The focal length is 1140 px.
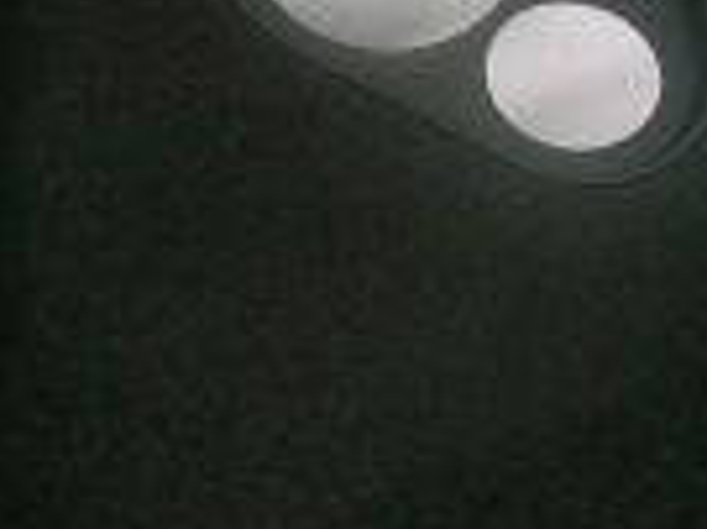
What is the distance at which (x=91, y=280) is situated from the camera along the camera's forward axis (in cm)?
9.1

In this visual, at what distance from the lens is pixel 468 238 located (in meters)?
0.096

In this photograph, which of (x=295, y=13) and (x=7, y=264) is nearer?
(x=7, y=264)

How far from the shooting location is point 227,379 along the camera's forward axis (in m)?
0.090

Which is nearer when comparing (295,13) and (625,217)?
(625,217)

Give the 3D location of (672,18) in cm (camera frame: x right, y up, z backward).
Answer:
(2.8, 2.2, -10.1)

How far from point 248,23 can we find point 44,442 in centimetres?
4.1

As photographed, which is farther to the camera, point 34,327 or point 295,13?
point 295,13

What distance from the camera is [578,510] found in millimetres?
87

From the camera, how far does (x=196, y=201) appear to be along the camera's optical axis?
95 millimetres

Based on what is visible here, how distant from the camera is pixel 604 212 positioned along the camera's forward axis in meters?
0.095

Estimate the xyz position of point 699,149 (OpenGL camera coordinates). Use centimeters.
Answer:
(2.8, 1.0, -9.6)

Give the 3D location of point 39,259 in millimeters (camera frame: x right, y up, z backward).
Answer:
(-26, 0, -91)

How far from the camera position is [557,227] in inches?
3.75

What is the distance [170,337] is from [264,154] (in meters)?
0.018

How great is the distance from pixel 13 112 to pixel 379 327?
36mm

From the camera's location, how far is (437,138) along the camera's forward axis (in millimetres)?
99

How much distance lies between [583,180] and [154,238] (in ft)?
0.119

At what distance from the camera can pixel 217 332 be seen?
91 mm
